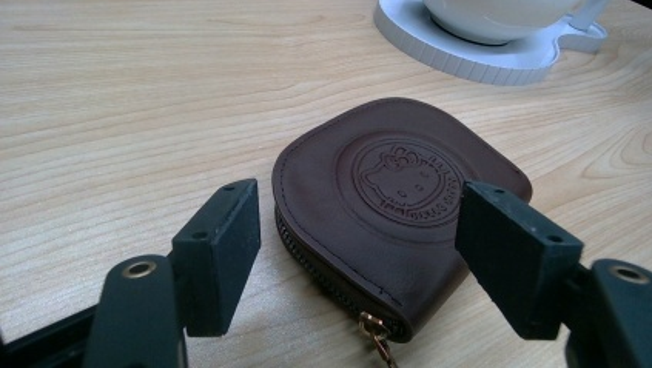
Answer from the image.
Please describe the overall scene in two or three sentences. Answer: A dark brown zippered pouch with an embossed circular emblem rests on a light wood-grain surface between two dark gripper fingers. Behind it, toward the upper right, the lower part of a white cup sits on a pale base with a ridged edge.
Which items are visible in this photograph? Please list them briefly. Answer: Brown zippered pouch, white cup, pale ridged base, dark gripper fingers, wood-grain surface.
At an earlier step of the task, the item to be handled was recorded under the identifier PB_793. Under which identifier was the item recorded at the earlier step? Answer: The item was recorded under the identifier PB_793.
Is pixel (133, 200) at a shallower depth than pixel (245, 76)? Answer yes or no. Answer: Yes.
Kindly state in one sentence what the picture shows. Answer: The picture shows a dark brown zippered pouch lying between two gripper fingers on a light wood-grain surface, with part of a white cup behind it.
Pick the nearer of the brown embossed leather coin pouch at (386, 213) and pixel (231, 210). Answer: Pixel (231, 210).
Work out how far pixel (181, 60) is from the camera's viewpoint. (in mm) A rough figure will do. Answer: Approx. 215 millimeters.
